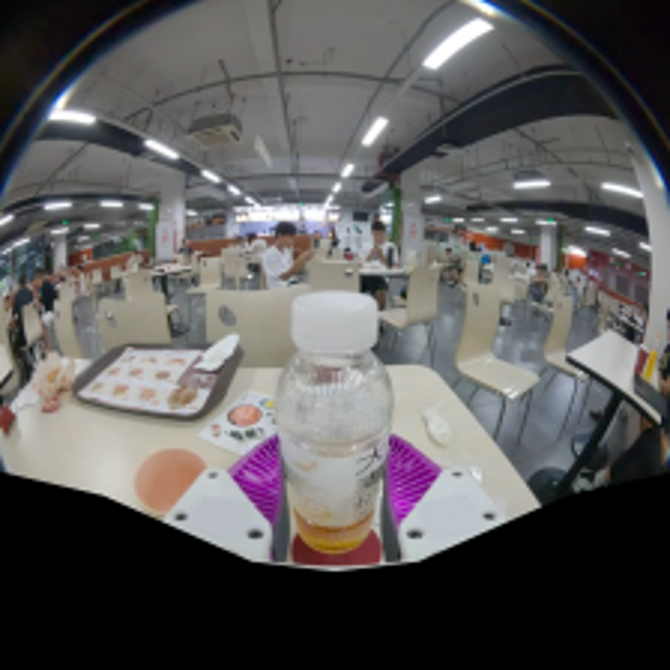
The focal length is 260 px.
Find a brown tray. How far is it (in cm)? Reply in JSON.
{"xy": [225, 372], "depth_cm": 46.9}
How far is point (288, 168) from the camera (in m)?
6.335
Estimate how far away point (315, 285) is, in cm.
173.9
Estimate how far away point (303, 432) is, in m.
0.095
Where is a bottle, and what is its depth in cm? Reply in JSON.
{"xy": [333, 396], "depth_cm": 9.4}
